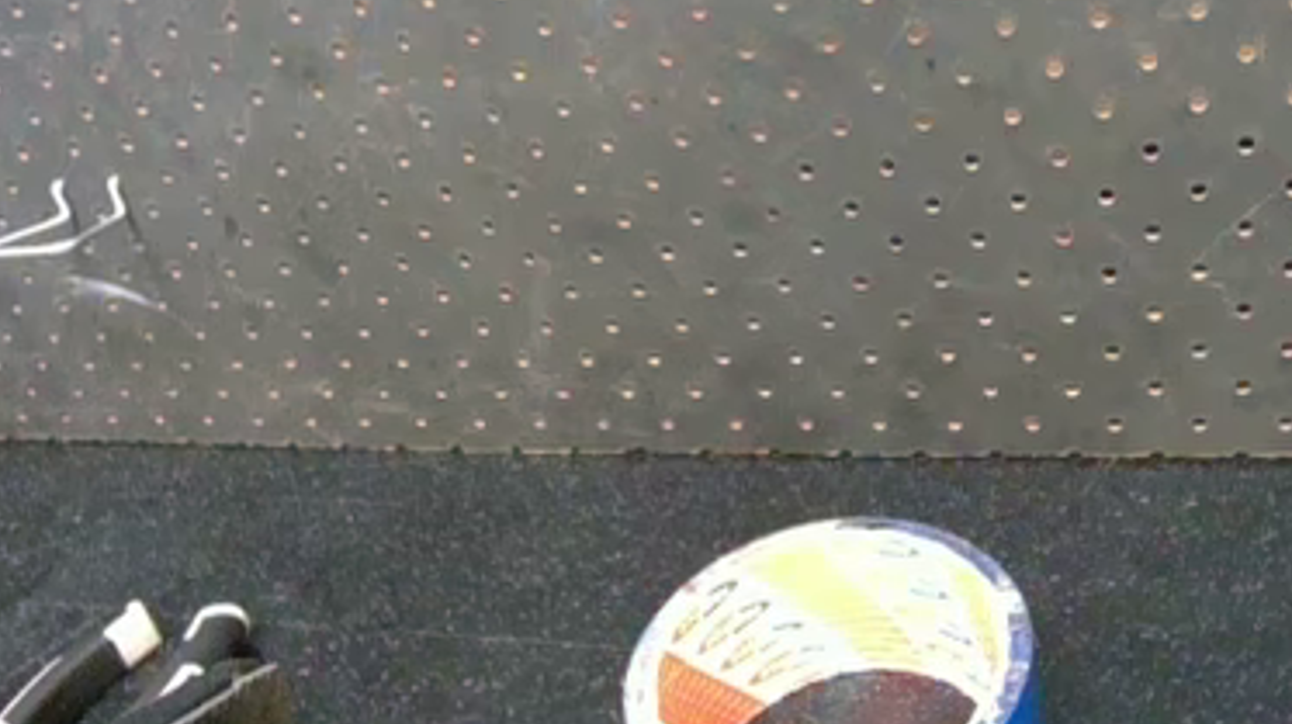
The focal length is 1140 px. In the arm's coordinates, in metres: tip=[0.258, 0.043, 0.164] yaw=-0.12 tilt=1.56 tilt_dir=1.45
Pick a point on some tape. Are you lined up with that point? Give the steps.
Tape: at (839, 715)
Spot straight below the gripper: below the picture
Gap right in the picture: about -0.022 m
Gap up in the picture: about 0.139 m
Picture right, in the arm's axes = (cos(yaw), sin(yaw)) = (cos(-0.12), sin(-0.12)) = (0.993, -0.120)
Picture up, in the arm's axes = (-sin(yaw), cos(yaw)) = (0.120, 0.993)
Move = gap right * picture right + gap up * picture up = -0.022 * (0.993, -0.120) + 0.139 * (0.120, 0.993) = (-0.005, 0.141) m
Target = tip + move = (0.258, 0.043) + (-0.005, 0.141) = (0.253, 0.184) m
Length of the move = sqrt((-0.005)^2 + 0.141^2) = 0.141 m
Lined up (within 0.02 m)? 0.141 >= 0.02, so no
